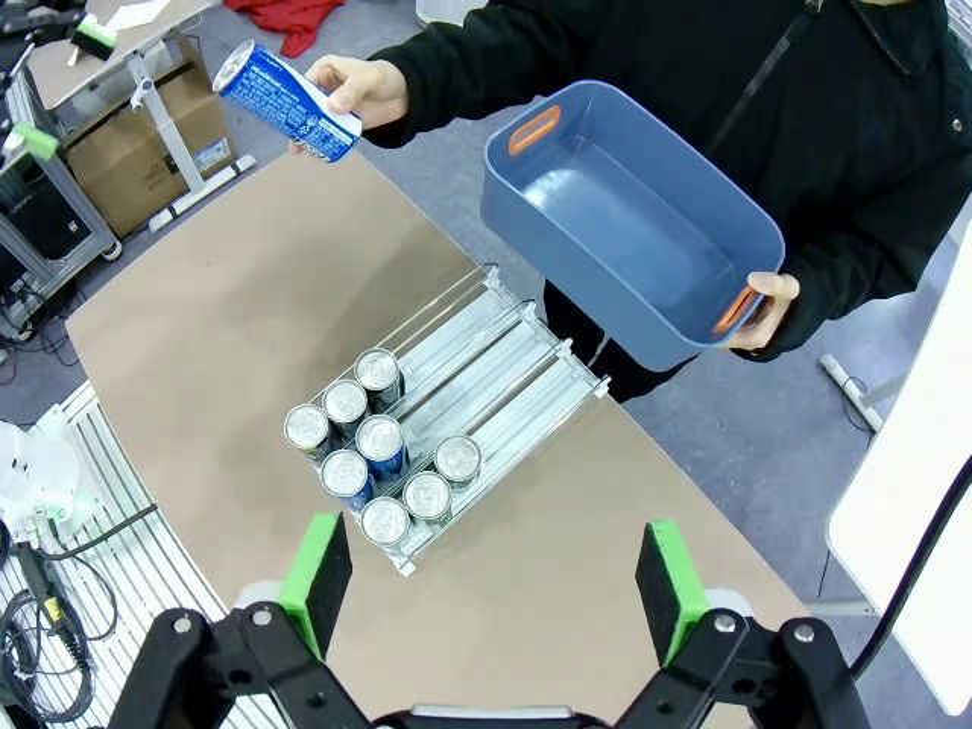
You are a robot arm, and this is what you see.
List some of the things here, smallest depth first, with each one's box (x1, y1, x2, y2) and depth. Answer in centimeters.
- silver can: [360, 497, 412, 550]; 55.1 cm
- silver can: [402, 471, 453, 527]; 56.4 cm
- silver can: [434, 436, 481, 492]; 58.2 cm
- silver can: [284, 404, 334, 465]; 59.4 cm
- silver can: [322, 380, 368, 439]; 60.8 cm
- silver can: [354, 348, 404, 413]; 62.6 cm
- clear can rack: [372, 266, 608, 576]; 76.6 cm
- cardboard box: [65, 47, 235, 237]; 149.1 cm

